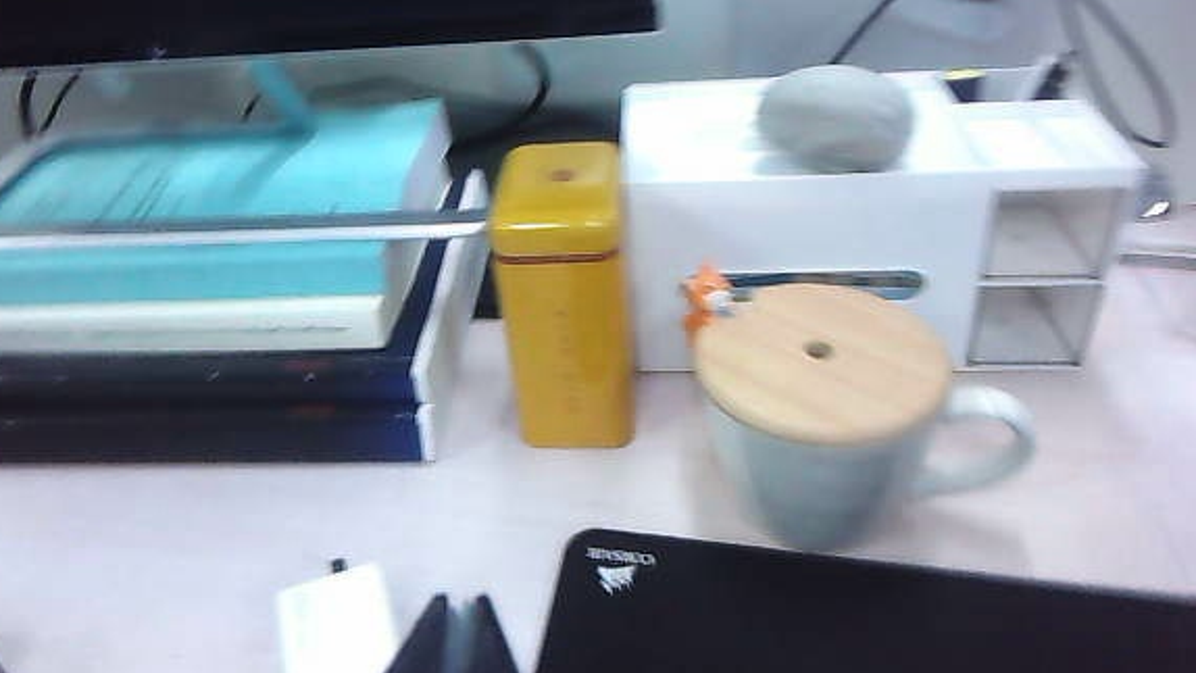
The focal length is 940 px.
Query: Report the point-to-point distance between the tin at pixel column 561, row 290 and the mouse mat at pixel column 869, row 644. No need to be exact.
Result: 19 cm
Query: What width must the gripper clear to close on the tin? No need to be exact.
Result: 6 cm
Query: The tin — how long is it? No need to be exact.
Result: 15 cm
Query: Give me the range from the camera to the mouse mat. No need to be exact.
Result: 38 cm
